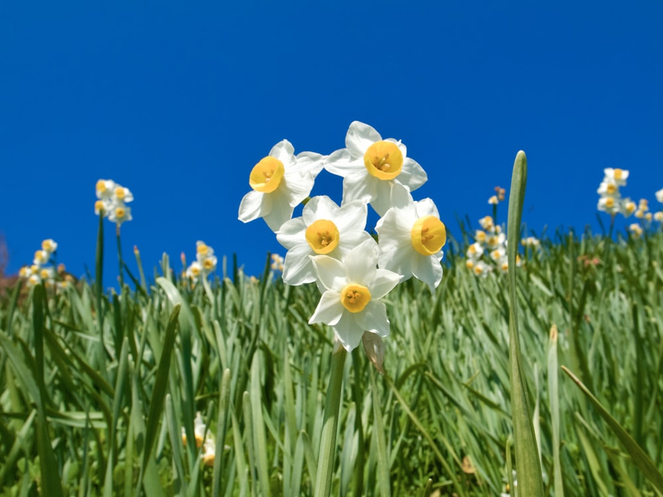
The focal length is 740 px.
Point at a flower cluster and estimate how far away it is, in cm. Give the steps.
Pixel: (344, 226)
Endpoints: (286, 141), (388, 332)
Apparent span = √((388 − 286)² + (332 − 141)²) = 217 px
Physical span ≈ 8.4 cm
Distance from the camera = focal length × physical span / apparent span = 740 × 8.4 / 217 = 28.6 cm
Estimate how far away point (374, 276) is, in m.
0.274
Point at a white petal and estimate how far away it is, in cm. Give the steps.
Pixel: (362, 263)
Endpoints: (355, 282), (370, 238)
Apparent span = √((370 − 355)² + (282 − 238)²) = 46 px
Physical span ≈ 1.7 cm
Distance from the camera = focal length × physical span / apparent span = 740 × 1.7 / 46 = 27.3 cm
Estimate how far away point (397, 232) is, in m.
0.285
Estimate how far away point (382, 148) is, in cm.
29.8
